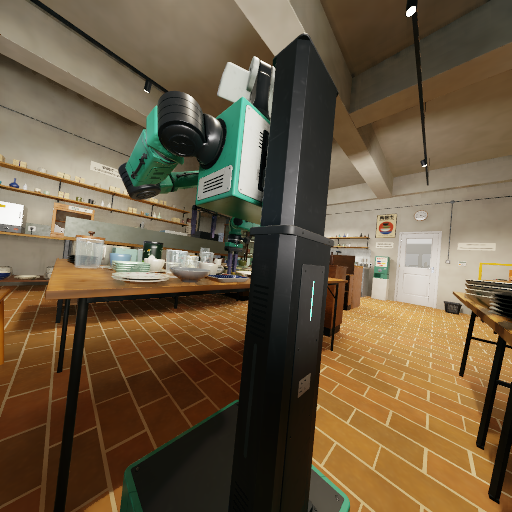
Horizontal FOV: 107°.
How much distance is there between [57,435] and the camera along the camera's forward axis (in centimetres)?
78.2

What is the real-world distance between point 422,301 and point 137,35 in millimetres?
7918

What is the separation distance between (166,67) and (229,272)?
3.915m

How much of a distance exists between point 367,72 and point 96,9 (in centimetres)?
361.8

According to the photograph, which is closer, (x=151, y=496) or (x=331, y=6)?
(x=151, y=496)

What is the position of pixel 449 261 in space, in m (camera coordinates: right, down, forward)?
(4.971, 0.141, 4.801)

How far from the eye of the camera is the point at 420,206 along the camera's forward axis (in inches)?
208.29

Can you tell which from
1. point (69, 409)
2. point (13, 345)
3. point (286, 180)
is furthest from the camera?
point (13, 345)

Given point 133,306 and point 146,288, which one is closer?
point 146,288

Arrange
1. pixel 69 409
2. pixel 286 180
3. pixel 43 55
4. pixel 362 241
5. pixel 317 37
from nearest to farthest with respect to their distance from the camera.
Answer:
pixel 286 180 < pixel 69 409 < pixel 317 37 < pixel 43 55 < pixel 362 241

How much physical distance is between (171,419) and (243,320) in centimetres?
157.7

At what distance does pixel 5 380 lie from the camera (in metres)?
1.051

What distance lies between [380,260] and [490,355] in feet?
12.251

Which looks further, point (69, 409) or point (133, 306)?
point (133, 306)

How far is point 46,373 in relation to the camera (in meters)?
1.137

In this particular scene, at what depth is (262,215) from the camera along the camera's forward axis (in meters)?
0.373

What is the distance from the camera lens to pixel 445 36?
2135 millimetres

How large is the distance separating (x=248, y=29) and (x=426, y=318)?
5.465m

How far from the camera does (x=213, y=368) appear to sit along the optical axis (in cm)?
135.2

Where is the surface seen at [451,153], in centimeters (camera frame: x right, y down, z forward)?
(452.1, -237.0, 432.2)

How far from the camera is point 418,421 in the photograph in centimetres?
104.6

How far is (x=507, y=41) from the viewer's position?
1.818 m

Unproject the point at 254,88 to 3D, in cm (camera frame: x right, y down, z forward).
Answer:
(-0.4, -46.8, 52.3)
